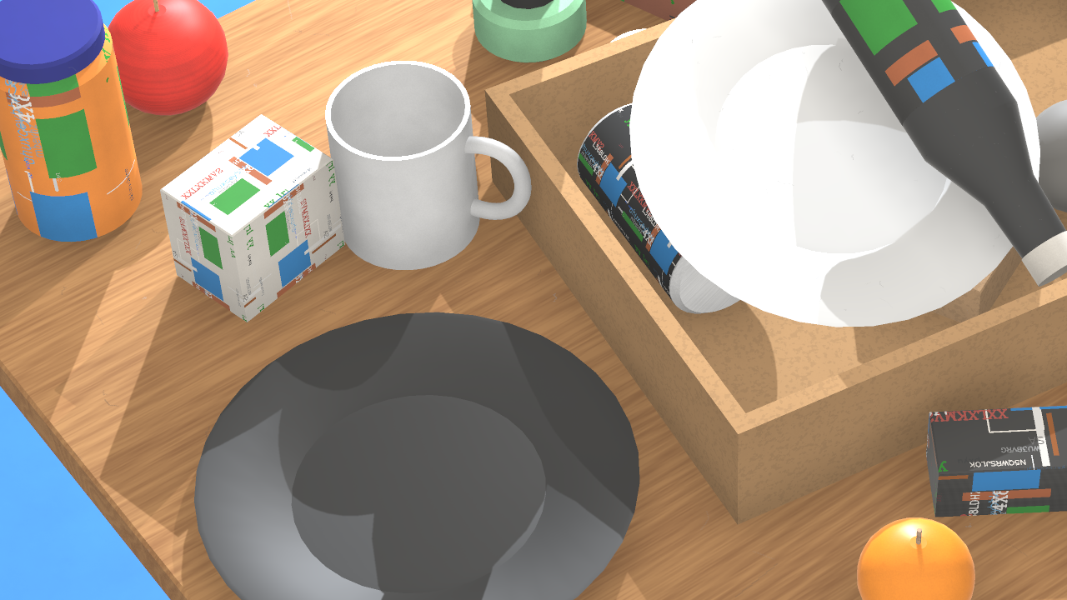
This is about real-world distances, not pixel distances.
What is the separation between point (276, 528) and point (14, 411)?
44.99 inches

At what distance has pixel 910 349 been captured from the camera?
155.1 centimetres

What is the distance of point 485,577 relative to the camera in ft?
5.08

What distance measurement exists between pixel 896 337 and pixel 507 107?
260 mm

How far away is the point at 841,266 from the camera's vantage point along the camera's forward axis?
1617 mm

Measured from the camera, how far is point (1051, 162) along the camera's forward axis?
1672 mm

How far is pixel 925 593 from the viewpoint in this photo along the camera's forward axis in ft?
4.85

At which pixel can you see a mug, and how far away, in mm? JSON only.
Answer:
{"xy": [418, 188], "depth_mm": 1665}

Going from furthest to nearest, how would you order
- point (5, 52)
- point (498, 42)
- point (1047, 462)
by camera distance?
point (498, 42) > point (5, 52) > point (1047, 462)

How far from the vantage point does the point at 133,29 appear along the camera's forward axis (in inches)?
69.54

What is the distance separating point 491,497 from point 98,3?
5.176 ft

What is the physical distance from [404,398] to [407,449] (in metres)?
0.04

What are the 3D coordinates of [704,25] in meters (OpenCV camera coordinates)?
(0.098, -0.157, 1.669)

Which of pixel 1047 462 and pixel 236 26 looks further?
pixel 236 26

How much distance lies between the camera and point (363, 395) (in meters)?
1.64

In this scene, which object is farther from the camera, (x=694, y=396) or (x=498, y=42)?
(x=498, y=42)

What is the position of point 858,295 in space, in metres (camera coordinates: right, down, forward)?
(0.178, -0.003, 1.605)

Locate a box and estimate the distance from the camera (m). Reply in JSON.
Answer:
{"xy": [253, 217], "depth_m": 1.646}

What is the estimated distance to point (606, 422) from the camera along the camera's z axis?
1605 mm
